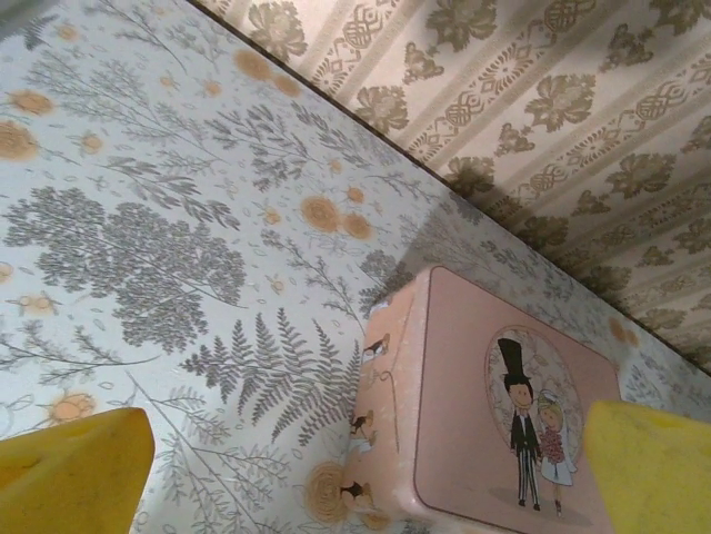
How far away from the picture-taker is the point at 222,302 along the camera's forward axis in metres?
0.326

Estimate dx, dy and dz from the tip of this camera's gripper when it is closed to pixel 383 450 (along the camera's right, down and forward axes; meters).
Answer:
(0.015, 0.087, 0.193)

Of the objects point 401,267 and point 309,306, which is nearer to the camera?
point 309,306

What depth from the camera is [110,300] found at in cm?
28.3

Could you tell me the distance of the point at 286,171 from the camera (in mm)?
416

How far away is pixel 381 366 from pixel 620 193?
396 mm

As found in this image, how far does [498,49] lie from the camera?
0.430 m

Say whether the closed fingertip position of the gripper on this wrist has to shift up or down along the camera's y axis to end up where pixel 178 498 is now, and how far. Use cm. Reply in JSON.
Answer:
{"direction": "down", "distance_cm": 10.4}

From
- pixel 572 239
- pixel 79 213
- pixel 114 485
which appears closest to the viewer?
pixel 114 485

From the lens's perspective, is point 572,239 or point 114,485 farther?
point 572,239

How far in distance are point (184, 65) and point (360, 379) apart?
331 millimetres

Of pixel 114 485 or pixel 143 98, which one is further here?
pixel 143 98

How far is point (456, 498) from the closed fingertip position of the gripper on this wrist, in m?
0.208

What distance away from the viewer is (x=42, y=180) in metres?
0.291

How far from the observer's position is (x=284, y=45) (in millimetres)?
474

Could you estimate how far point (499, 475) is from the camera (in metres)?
0.288

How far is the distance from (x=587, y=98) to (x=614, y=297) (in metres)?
0.359

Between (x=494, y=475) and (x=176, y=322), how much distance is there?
241 millimetres

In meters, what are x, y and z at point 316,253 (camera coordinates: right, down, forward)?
(-0.039, -0.013, 0.394)

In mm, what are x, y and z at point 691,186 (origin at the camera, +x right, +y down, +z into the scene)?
(389, -95, 501)

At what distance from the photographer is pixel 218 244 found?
0.345 meters

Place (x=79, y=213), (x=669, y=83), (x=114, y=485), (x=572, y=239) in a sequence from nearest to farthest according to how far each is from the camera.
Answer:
(x=114, y=485), (x=79, y=213), (x=669, y=83), (x=572, y=239)

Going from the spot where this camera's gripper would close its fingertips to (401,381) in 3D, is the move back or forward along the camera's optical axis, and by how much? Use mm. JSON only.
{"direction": "forward", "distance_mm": 211}

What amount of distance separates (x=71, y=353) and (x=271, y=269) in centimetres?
15.2

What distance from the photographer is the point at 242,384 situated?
0.307 metres

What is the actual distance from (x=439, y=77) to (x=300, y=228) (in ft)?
0.756

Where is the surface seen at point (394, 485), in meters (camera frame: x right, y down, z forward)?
(0.021, 0.130, 0.257)
